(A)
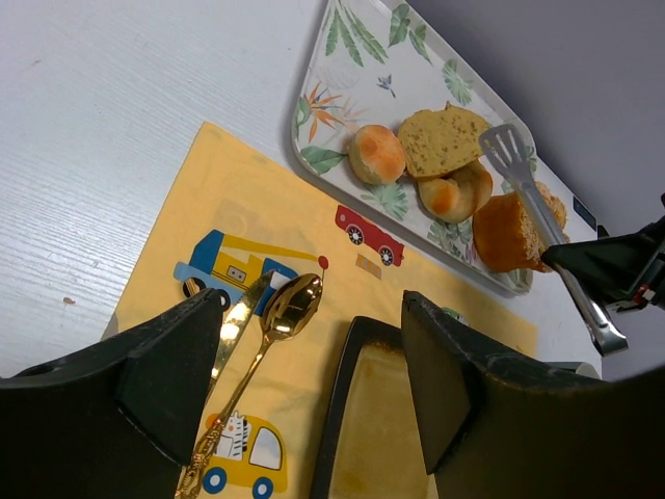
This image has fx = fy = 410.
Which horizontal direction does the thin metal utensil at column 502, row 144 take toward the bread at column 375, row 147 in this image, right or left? left
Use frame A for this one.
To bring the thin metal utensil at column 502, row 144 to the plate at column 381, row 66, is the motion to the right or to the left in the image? left
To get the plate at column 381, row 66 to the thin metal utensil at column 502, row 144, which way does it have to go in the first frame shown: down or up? down
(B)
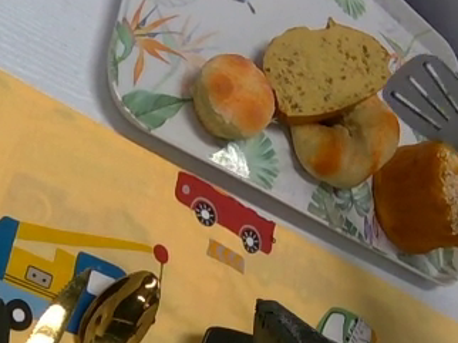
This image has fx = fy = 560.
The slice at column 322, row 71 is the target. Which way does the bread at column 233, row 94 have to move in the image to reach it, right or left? right
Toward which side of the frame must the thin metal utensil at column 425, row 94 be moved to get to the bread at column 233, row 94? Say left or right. left
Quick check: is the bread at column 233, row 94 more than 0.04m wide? yes
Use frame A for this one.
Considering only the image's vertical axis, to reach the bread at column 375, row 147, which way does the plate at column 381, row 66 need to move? down
